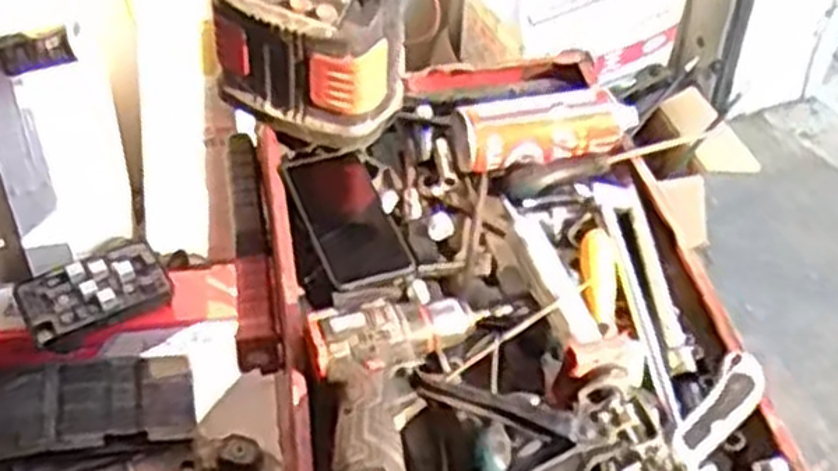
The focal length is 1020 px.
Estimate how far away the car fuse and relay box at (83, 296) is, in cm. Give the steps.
Opposite edges: (25, 325), (163, 263)
Physical size ≈ 25.9 cm
Apparent size = sqrt((163 - 25)^2 + (325 - 263)^2) = 151 px
Depth = focal length * physical size / apparent size = 1020 * 25.9 / 151 = 175.0 cm
